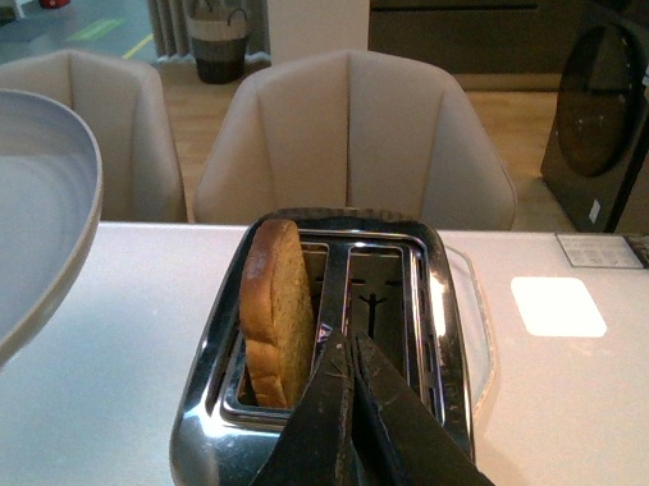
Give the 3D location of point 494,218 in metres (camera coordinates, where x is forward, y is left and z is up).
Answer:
(0.774, -0.255, 0.038)

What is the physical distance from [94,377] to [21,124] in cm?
33.6

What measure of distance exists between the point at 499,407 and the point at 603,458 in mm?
91

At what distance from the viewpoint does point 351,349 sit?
0.303ft

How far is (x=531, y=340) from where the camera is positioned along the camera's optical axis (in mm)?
553

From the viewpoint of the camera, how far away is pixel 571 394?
0.500 m

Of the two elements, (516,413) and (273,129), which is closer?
(516,413)

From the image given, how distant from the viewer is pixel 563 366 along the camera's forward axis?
1.731 feet

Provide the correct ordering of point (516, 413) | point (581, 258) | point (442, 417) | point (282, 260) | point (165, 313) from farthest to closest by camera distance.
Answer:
point (581, 258) > point (165, 313) > point (516, 413) > point (282, 260) > point (442, 417)

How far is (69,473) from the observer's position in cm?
42.7

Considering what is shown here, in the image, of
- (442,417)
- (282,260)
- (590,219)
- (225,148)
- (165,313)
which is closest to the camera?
(442,417)

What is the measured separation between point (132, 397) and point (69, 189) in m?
0.322

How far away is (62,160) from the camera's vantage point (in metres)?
0.236

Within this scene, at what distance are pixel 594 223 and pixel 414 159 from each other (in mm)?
1348

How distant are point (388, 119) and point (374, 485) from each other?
0.804m

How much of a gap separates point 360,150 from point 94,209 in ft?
2.292

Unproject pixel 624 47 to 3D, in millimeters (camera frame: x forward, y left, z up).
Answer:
(1670, -974, 637)

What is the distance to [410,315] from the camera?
0.314 metres

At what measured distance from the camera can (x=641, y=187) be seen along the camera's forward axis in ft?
5.305

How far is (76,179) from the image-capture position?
0.744ft

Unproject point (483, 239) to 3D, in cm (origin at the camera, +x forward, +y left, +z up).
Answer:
(70.3, -21.6, 0.5)

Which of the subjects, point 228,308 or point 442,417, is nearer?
point 442,417

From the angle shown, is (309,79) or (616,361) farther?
(309,79)
